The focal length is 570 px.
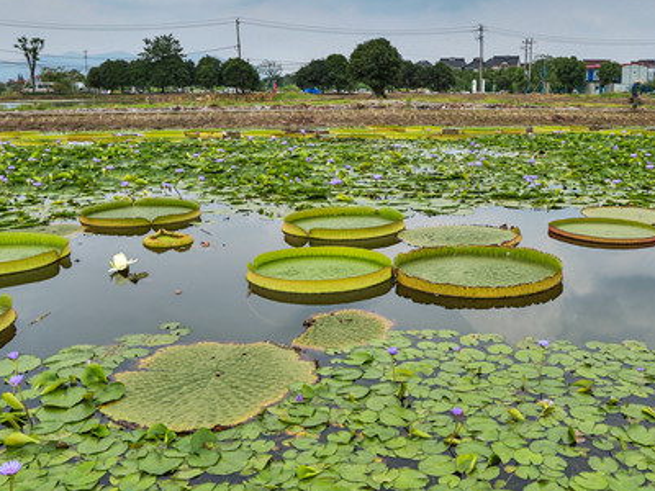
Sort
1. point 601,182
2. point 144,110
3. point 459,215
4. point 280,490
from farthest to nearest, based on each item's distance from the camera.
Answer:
1. point 144,110
2. point 601,182
3. point 459,215
4. point 280,490

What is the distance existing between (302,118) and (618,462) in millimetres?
26170

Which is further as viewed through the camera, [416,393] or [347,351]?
[347,351]

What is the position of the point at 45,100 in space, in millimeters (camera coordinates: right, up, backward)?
(-25127, 13338, -55518)

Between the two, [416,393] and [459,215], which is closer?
[416,393]

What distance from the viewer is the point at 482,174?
1183cm

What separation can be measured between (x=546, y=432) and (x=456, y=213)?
5.83 meters

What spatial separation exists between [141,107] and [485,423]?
42526 millimetres

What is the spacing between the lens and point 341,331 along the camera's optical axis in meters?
4.64

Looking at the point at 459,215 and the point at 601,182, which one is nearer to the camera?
the point at 459,215

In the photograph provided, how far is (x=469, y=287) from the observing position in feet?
16.9

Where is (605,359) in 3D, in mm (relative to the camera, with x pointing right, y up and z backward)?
(2037, -829, -3940)

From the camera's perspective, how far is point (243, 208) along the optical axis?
9477 mm

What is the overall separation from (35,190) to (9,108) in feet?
111

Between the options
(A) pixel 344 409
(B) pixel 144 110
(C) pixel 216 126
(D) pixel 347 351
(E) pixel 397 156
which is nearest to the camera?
(A) pixel 344 409

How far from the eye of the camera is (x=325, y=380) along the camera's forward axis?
3.89 meters

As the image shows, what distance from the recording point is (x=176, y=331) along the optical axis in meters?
4.85

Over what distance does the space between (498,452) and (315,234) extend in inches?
179

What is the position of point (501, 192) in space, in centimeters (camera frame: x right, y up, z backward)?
(318, 97, -987)

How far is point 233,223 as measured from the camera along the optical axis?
8.61 metres

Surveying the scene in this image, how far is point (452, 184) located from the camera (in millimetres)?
10741

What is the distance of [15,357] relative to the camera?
13.3ft

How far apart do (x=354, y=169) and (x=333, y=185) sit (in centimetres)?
207
